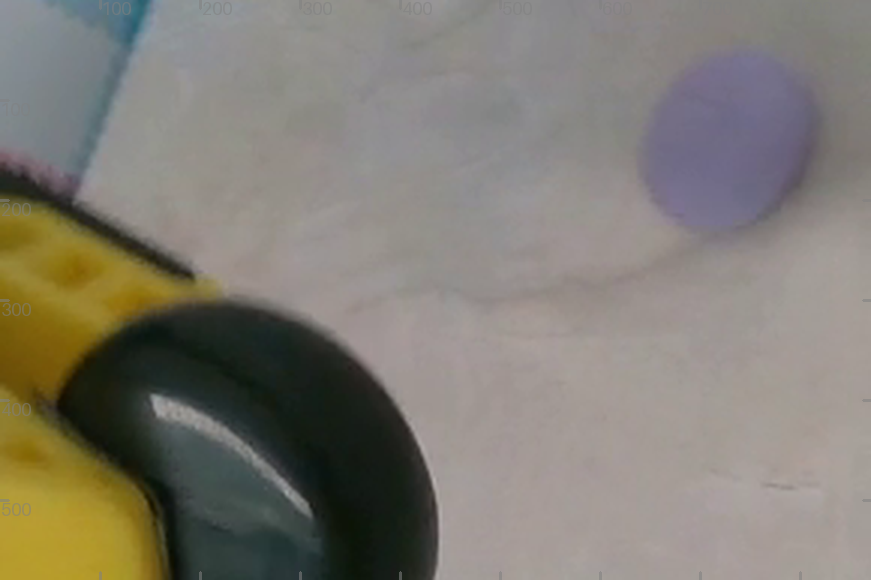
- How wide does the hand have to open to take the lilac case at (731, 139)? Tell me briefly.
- Looks like 52 mm.
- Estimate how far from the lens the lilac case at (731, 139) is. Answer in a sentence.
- It's roughly 309 mm from the lens.
